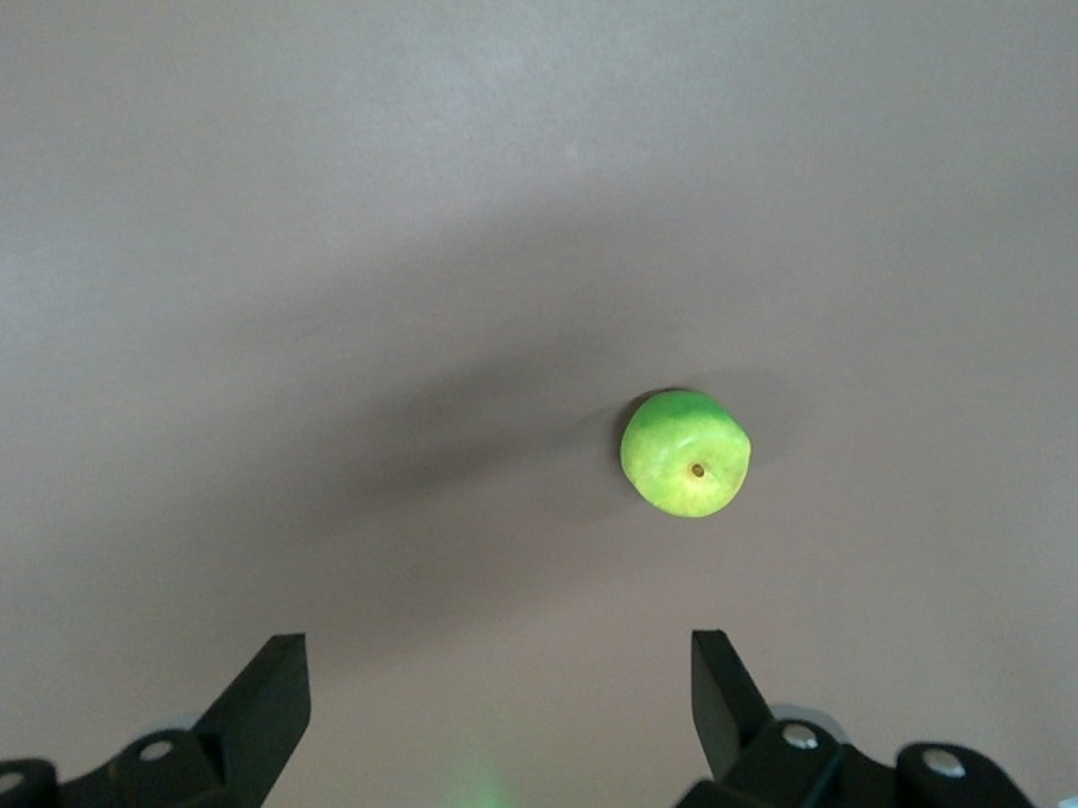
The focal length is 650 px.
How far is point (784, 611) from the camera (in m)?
0.529
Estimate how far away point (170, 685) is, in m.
0.518
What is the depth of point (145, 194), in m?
0.392
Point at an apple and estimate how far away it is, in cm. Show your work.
Position in the image: (686, 453)
Opposite edges: (639, 408), (730, 500)
Span in pixels = √((730 − 639)² + (500 − 408)²) = 129 px
Real span ≈ 8.2 cm
Depth = focal length × real span / span in pixels = 650 × 8.2 / 129 = 41.3 cm
